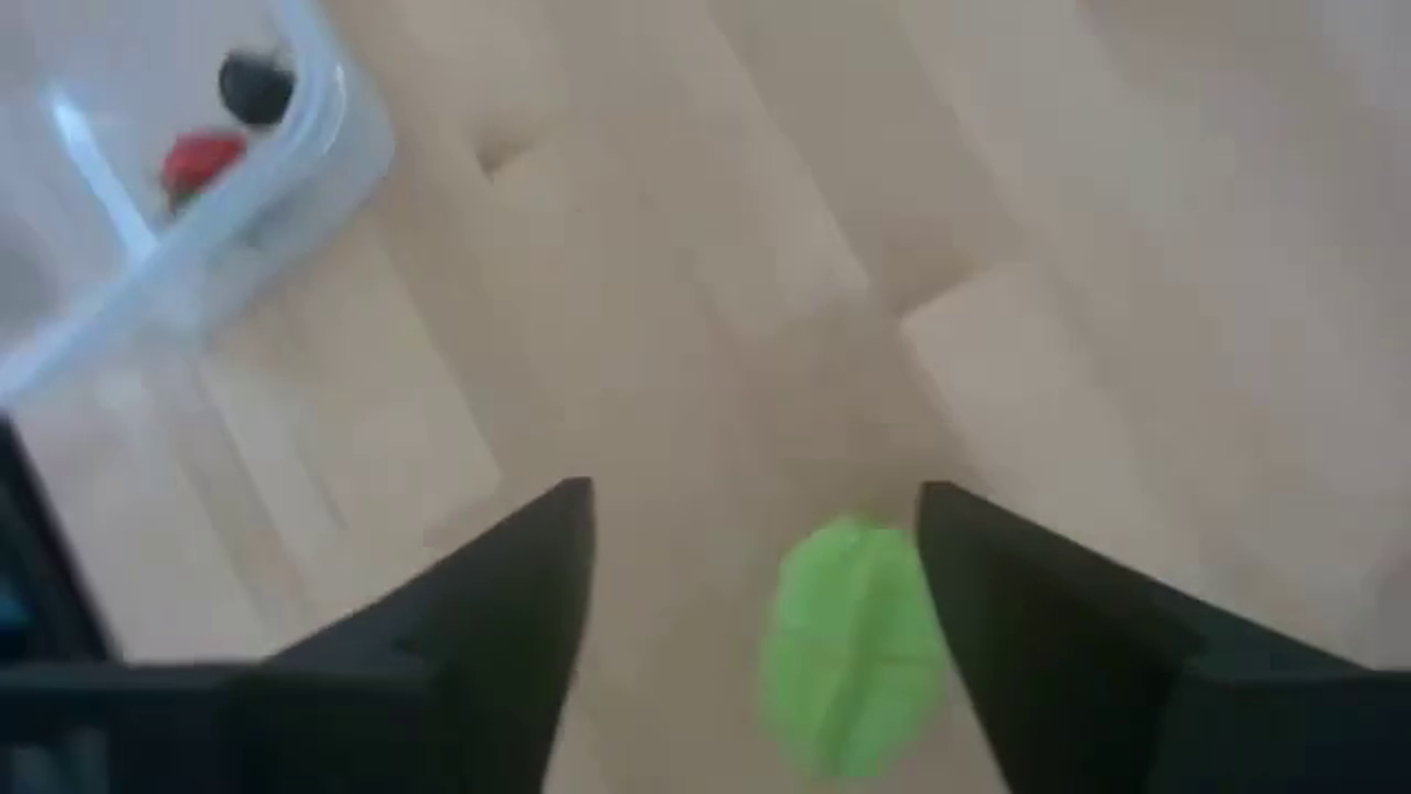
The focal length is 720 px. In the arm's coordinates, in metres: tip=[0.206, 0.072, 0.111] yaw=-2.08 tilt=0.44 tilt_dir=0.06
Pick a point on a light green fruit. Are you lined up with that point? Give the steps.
Light green fruit: at (854, 649)
Spot straight below the gripper: (831, 455)
Gap right in the picture ≈ 0.008 m
Gap up in the picture ≈ -0.049 m
Picture right, in the arm's axes = (cos(yaw), sin(yaw)) = (cos(-2.08), sin(-2.08)) = (-0.487, -0.873)
Picture up, in the arm's axes = (-sin(yaw), cos(yaw)) = (0.873, -0.487)
Move = gap right × picture right + gap up × picture up = 0.008 × (-0.487, -0.873) + (-0.049) × (0.873, -0.487) = (-0.047, 0.017) m
Target = tip + move = (0.206, 0.072) + (-0.047, 0.017) = (0.159, 0.089) m
Length of the move = √((-0.047)² + 0.017²) = 0.050 m
Lined up (within 0.02 m)? 0.050 ≥ 0.02, so no
